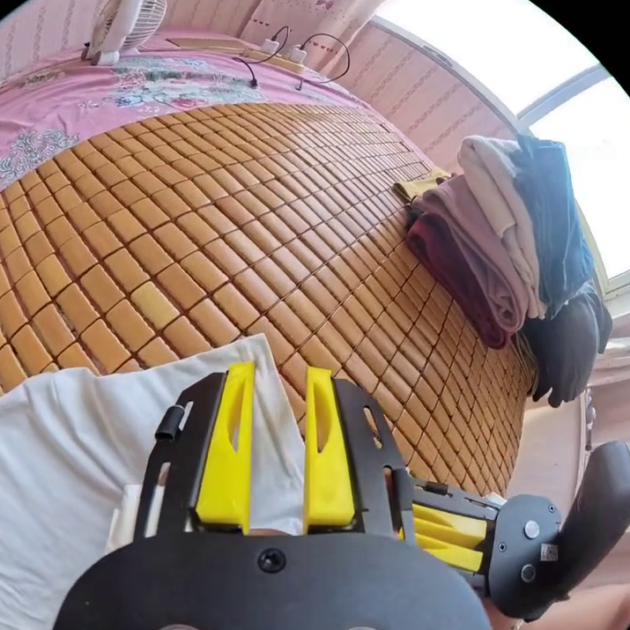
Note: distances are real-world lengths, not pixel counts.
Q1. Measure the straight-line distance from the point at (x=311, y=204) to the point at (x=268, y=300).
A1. Approximately 0.209 m

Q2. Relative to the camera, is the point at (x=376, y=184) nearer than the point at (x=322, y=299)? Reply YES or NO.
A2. NO

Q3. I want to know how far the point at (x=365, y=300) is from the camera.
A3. Approximately 0.373 m

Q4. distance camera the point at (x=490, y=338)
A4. Approximately 0.505 m

